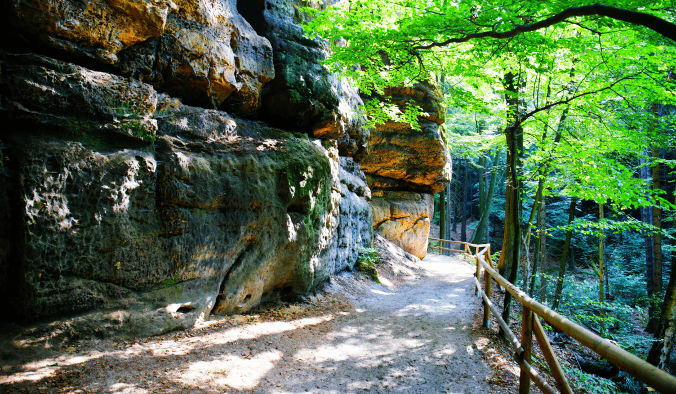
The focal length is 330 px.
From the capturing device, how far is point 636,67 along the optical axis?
18.1ft

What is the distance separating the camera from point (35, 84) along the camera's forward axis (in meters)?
4.18

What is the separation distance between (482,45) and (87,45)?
6.19m

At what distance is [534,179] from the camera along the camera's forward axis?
35.6ft

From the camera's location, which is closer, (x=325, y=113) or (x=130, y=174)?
(x=130, y=174)

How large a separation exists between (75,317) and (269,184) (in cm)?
348

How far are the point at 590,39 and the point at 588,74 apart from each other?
35.5 inches

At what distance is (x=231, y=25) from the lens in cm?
722

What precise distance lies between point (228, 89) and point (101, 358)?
5323 millimetres

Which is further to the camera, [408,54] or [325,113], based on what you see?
[325,113]

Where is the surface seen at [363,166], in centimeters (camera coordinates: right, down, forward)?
(128, -151, 1645)

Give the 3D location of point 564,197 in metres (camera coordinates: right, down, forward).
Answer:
(17.22, 0.02, 25.08)

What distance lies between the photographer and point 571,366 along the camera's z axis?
6.43 meters

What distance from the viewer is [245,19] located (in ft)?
27.2

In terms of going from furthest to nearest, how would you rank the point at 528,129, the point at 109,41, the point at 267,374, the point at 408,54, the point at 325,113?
1. the point at 528,129
2. the point at 325,113
3. the point at 408,54
4. the point at 109,41
5. the point at 267,374

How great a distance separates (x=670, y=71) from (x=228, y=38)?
8602 millimetres

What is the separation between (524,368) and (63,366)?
5.01m

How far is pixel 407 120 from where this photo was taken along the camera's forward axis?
1020cm

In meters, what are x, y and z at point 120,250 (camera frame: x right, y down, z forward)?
(-3.02, 0.75, 4.59)

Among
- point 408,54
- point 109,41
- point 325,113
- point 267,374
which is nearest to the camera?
point 267,374

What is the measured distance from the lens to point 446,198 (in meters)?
26.8

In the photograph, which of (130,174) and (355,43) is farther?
(355,43)

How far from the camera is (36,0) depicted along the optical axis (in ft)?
13.8
